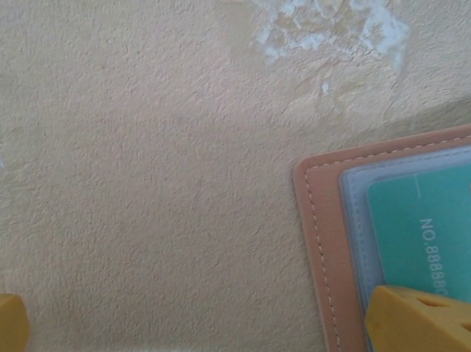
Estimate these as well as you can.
What forward distance along the gripper's axis separates the fingertips from the teal credit card? Roughly is fine. 6 millimeters.
Where's the card holder located at (319,173) relative to you, gripper frame, all three ways? Roughly is fine. Right: 35 millimeters, up: 31 millimeters, forward: 19 millimeters.
Do you need to move left to be aligned with the teal credit card? (Y/N) N.
In the wrist image, what vertical offset does the teal credit card have from the end effector's pointing axis? Roughly is fine. Up: 26 millimeters.
